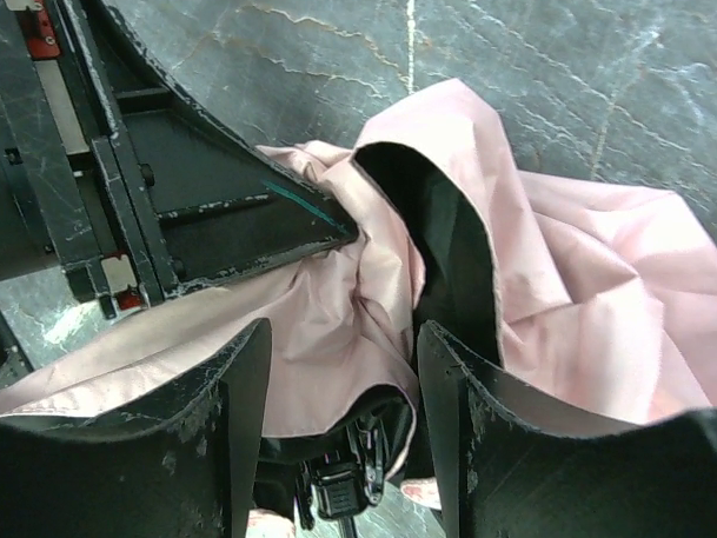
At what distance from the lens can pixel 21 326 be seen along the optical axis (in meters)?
0.30

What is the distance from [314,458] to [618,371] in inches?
4.39

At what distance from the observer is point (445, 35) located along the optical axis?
191 millimetres

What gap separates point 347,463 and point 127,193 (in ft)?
0.41

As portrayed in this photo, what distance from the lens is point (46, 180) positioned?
0.12m

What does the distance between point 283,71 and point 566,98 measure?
0.413 ft

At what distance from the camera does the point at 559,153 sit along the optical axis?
180mm

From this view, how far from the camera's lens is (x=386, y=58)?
0.659ft

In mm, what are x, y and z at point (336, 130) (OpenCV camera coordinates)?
(-10, -64, 212)

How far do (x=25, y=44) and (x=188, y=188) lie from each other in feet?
0.18

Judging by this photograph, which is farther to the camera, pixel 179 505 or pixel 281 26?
pixel 281 26

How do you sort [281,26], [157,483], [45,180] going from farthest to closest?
[281,26] → [45,180] → [157,483]

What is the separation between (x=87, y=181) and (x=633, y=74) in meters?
0.19

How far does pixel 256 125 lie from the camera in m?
0.23

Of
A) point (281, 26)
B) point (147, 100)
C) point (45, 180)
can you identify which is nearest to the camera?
point (45, 180)

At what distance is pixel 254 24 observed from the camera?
0.730ft

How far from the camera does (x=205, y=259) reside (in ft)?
0.48

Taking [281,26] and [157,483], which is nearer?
[157,483]

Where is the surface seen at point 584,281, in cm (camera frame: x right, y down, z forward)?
(7.1, 0.4, 14.5)

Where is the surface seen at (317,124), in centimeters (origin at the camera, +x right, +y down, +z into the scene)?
(-1.9, -6.7, 21.5)

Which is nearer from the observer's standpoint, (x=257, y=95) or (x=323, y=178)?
(x=323, y=178)

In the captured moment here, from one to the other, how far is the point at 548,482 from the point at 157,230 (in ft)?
0.38

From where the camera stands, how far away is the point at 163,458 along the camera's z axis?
62mm
